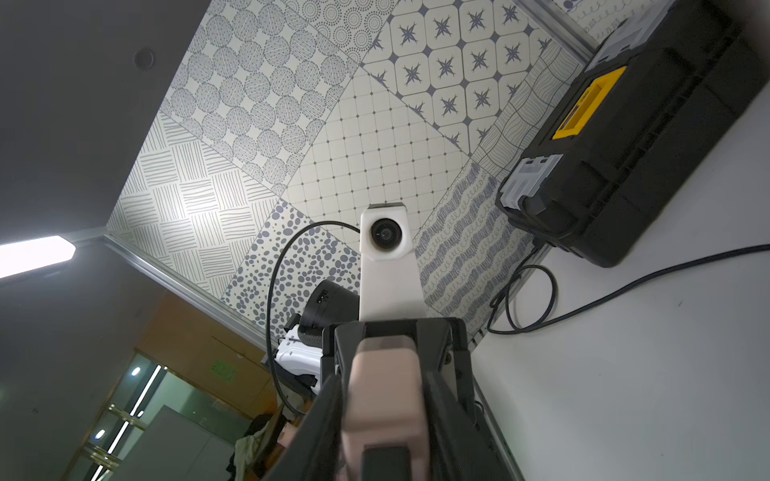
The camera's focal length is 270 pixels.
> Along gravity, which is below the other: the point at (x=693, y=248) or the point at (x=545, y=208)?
the point at (x=693, y=248)
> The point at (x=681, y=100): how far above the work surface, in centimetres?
10.1 cm
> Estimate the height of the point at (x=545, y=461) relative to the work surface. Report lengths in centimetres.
0.0 cm
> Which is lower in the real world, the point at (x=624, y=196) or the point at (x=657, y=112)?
the point at (x=624, y=196)
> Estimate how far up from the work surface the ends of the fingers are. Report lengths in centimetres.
37.7 cm
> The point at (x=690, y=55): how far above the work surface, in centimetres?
13.2 cm
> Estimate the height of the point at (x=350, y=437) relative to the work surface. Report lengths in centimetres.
38.7 cm
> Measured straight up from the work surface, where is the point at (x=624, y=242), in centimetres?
2.2 cm
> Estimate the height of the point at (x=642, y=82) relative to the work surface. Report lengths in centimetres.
16.3 cm
